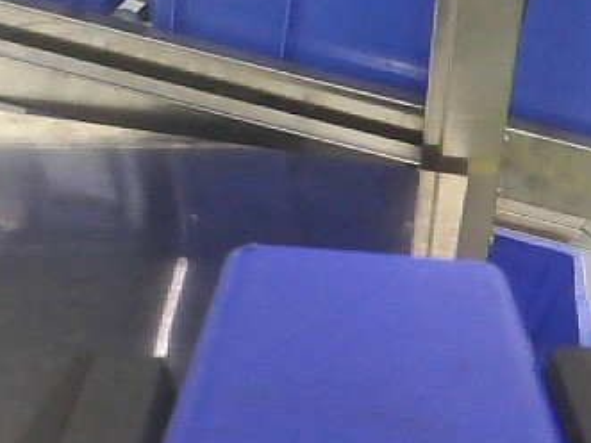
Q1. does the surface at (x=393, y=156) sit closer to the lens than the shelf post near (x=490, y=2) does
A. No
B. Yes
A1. A.

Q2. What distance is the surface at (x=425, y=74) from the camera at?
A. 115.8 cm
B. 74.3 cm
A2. B.

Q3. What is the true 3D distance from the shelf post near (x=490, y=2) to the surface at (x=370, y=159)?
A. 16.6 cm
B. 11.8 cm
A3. A.

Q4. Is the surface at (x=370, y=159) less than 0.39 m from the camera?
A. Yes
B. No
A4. B.

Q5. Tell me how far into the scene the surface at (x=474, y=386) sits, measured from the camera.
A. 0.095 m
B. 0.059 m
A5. A.

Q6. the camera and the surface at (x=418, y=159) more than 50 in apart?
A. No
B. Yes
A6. A.

